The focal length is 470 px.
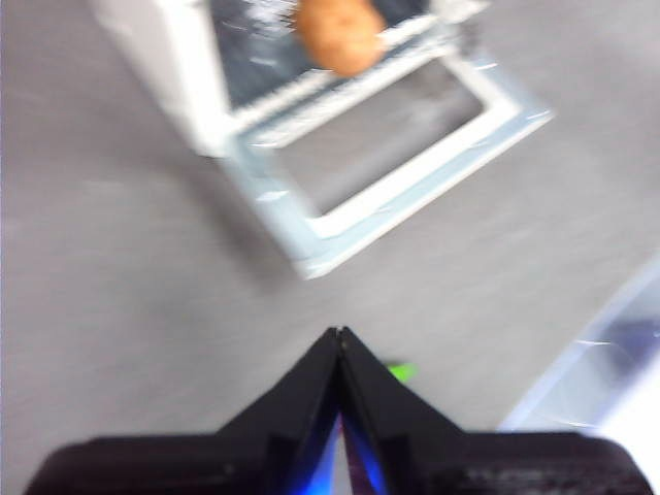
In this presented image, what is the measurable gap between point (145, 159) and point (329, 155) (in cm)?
17.9

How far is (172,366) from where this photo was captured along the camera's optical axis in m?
0.389

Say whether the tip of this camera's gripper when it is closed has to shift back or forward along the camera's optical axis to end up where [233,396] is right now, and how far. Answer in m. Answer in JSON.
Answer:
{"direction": "forward", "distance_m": 0.262}

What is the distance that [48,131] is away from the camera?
0.456 metres

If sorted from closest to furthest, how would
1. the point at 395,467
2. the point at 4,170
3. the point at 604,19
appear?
the point at 395,467, the point at 4,170, the point at 604,19

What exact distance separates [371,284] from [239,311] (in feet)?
0.400

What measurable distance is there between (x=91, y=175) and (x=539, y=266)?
1.440ft

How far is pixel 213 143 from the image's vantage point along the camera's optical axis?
0.424 m

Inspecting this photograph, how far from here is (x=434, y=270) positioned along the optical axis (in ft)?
1.464

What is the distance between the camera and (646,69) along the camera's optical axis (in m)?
0.572

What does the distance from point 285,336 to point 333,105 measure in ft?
0.791

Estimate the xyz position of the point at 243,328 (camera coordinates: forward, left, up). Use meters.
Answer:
(0.406, 0.081, -0.070)

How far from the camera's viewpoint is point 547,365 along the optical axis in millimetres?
426

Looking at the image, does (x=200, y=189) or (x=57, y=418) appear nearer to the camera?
(x=57, y=418)

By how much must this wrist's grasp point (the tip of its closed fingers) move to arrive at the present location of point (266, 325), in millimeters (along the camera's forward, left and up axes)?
(286, 63, -38)

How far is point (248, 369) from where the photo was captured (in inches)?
15.51

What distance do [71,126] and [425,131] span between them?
1.171 ft

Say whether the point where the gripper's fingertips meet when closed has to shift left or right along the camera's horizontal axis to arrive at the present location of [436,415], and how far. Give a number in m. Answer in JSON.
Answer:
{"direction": "right", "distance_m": 0.017}

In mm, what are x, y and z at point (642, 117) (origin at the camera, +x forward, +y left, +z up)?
(545, -354, 152)

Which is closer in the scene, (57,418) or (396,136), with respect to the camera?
(57,418)

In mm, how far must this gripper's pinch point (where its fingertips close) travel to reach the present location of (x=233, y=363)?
293

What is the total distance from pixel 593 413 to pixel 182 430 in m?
0.353

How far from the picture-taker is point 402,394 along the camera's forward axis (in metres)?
0.091

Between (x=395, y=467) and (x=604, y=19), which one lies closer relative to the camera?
(x=395, y=467)

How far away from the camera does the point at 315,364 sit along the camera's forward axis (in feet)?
0.343

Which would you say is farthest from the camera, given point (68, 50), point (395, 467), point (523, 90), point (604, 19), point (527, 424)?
point (604, 19)

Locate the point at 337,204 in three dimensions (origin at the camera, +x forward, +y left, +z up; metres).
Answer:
(0.459, 0.000, 0.043)
